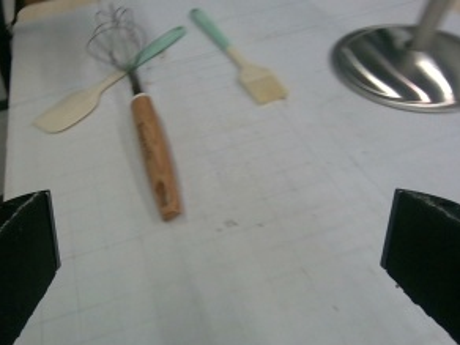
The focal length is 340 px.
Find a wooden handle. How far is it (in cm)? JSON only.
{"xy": [152, 134], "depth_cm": 27.1}
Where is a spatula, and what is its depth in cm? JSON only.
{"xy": [257, 79], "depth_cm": 33.0}
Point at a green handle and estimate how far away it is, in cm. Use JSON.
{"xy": [202, 19], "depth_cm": 41.7}
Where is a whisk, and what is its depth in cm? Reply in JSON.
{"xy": [117, 43], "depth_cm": 41.1}
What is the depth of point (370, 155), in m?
0.267
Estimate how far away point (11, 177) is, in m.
0.290
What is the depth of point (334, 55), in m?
0.348
